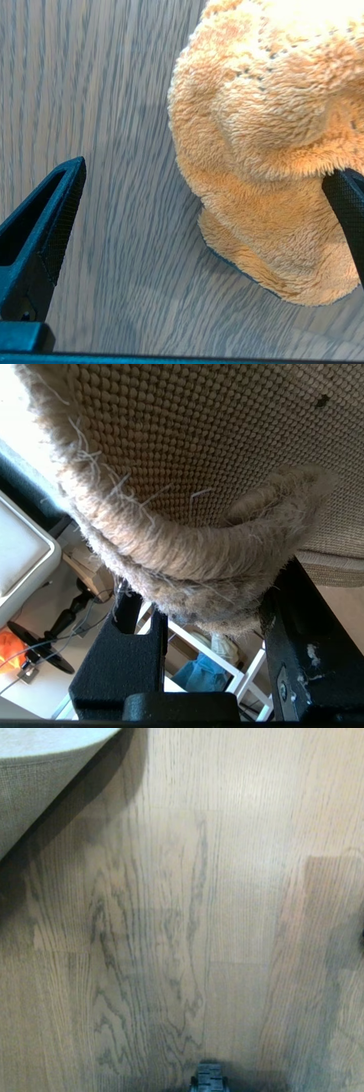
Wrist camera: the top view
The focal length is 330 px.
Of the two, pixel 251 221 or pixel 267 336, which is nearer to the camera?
pixel 251 221

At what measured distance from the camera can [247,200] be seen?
0.127m

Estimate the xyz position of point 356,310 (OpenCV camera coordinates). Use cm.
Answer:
(10.1, 7.4, 18.6)

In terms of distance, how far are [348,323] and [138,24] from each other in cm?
20.1

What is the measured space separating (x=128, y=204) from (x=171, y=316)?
8.4cm

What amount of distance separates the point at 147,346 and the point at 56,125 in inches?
6.43

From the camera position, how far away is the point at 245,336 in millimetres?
210

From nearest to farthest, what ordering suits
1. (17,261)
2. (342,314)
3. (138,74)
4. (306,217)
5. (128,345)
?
(17,261)
(306,217)
(138,74)
(342,314)
(128,345)

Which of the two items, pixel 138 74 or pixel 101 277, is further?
pixel 101 277

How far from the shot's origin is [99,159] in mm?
184

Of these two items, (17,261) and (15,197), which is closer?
(17,261)

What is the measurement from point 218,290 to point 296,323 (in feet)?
0.169

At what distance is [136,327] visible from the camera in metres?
0.227

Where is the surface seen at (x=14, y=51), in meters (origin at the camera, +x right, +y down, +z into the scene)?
(-0.088, -0.069, 0.169)

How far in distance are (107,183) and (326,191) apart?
0.119 m

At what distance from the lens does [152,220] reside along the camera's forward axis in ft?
0.630

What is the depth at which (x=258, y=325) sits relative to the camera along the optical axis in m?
0.205

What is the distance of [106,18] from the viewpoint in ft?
0.506

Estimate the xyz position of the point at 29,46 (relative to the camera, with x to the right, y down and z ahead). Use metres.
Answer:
(-0.079, -0.070, 0.167)

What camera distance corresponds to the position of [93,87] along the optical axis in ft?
0.553

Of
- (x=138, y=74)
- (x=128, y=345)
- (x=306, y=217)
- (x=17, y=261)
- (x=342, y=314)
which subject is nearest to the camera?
(x=17, y=261)

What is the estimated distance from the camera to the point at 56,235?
88 mm
